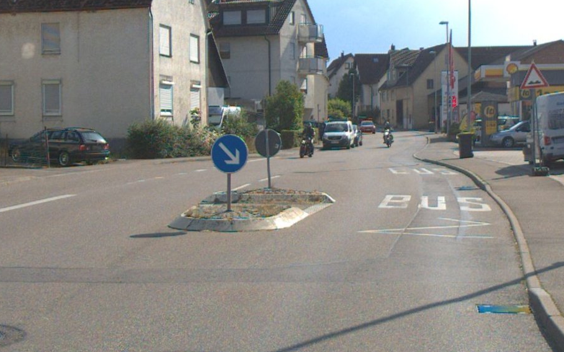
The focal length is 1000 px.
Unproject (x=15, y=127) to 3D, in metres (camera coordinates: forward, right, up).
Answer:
(47.38, -12.68, 2.20)

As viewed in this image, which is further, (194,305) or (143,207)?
(143,207)

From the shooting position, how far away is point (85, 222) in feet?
54.1

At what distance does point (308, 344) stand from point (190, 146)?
130ft

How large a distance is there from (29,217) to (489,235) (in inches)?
304

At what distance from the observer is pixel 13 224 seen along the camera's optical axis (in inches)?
629

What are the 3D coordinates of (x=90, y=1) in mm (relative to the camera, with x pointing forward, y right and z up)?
(46531, -8986, 7777)

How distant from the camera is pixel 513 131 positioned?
5840cm

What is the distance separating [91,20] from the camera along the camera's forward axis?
4654 cm

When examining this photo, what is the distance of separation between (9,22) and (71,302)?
40316mm

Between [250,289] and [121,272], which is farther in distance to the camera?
[121,272]

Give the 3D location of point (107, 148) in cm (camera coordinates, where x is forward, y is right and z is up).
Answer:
(4130, -724, 109)

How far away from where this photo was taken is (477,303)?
365 inches

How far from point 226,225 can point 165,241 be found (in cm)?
161

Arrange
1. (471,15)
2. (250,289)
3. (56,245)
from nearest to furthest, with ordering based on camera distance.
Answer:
(250,289), (56,245), (471,15)

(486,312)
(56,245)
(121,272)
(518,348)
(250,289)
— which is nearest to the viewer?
(518,348)

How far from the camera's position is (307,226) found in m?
16.1

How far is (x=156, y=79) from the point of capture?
153 ft

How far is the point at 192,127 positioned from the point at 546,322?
45.2 metres

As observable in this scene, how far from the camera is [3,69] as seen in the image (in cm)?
4740

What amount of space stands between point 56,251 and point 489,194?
46.3 feet

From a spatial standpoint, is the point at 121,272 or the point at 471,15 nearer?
the point at 121,272

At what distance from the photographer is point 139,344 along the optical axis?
7.44 m
